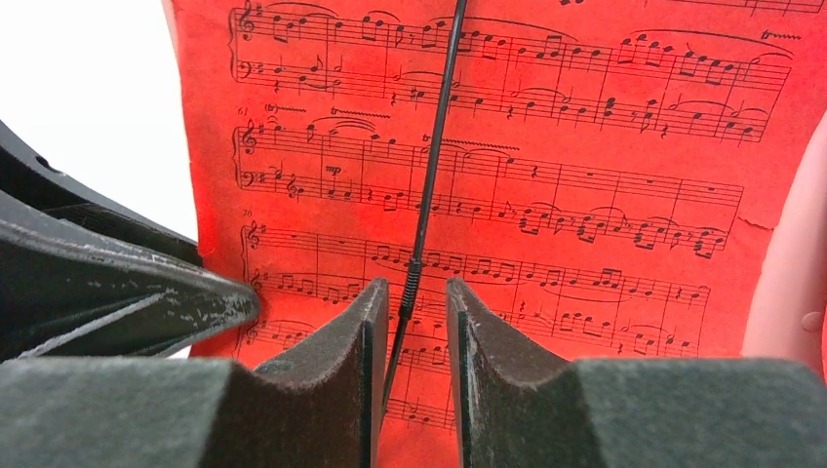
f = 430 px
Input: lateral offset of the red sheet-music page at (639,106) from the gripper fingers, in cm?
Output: 7.2 cm right, roughly.
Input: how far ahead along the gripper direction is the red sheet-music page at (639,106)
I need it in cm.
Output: Still 3.7 cm.
